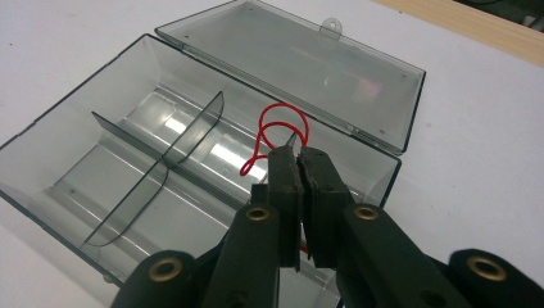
From where this photo was taken, how far away is the box at (76,128), in cm? A rough figure will do. Answer: Estimated at 17 cm.
Along the viewing direction, how far away is the point at (515,53), in cm? A rough figure will do. Answer: Its depth is about 27 cm.
How far apart are the box at (76,128) and the point at (122,167) in real space, point to point, in cm? A rough figure will do. Answer: The distance is about 4 cm.
Could you tell me how far apart the point at (173,164) and the point at (157,112) really are, in cm? A rough figure will do. Answer: Approximately 6 cm.
Kindly provide the distance between the point at (447,218) and the point at (490,109). (Unit: cm) A rough figure will do. Answer: I'd say 11 cm.
Need depth of the point at (447,218) from the camera. (Unit: cm) A rough figure will do. Answer: Maybe 18 cm.
How far from the camera would you say the point at (173,164) is, in cm? A rough figure will do. Answer: Maybe 18 cm.
